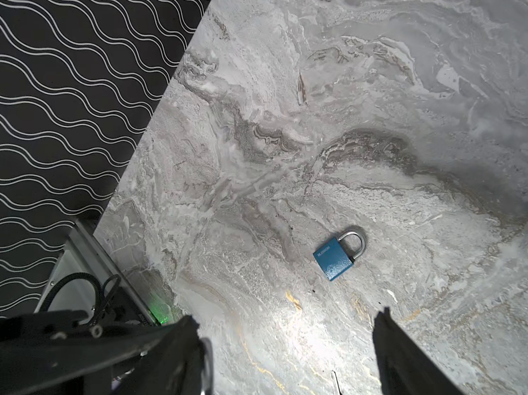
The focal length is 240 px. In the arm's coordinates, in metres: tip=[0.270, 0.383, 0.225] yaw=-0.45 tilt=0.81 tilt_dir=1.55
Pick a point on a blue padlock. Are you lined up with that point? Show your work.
Blue padlock: pixel (331, 256)
Where the gripper would land if lowered straight down: (355, 281)
Gap right in the picture ≈ -0.024 m
Gap up in the picture ≈ 0.026 m
Picture right, in the arm's axes = (cos(yaw), sin(yaw)) = (cos(-0.45), sin(-0.45)) = (0.900, -0.435)
Picture up, in the arm's axes = (-sin(yaw), cos(yaw)) = (0.435, 0.900)
Move = gap right · picture right + gap up · picture up = -0.024 · (0.900, -0.435) + 0.026 · (0.435, 0.900) = (-0.010, 0.034) m
New position = tip + move = (0.270, 0.383) + (-0.010, 0.034) = (0.260, 0.417) m
Distance to move = √((-0.010)² + 0.034²) = 0.035 m
Lined up (within 0.02 m)? 0.035 ≥ 0.02, so no
